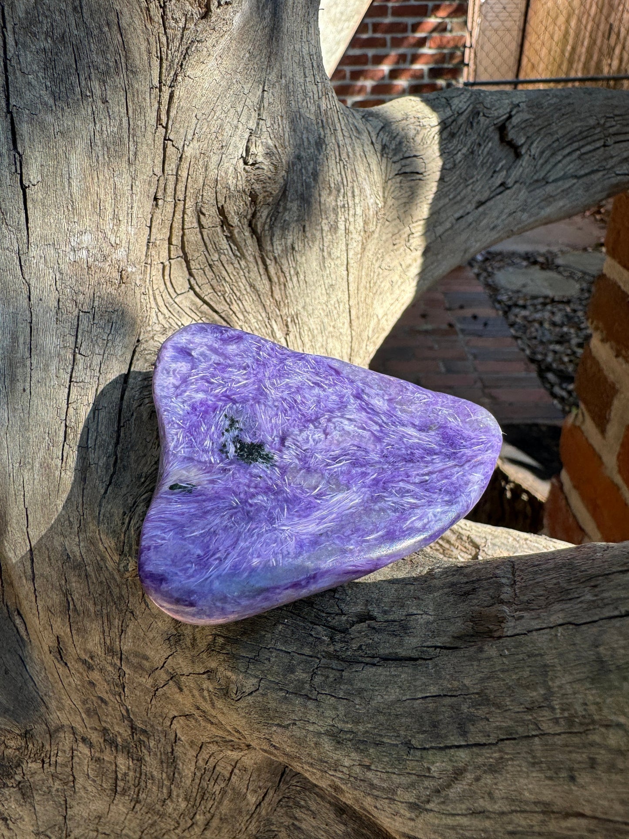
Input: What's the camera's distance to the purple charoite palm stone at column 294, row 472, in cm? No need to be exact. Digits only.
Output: 21
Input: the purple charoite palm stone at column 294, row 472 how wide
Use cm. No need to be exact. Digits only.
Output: 5
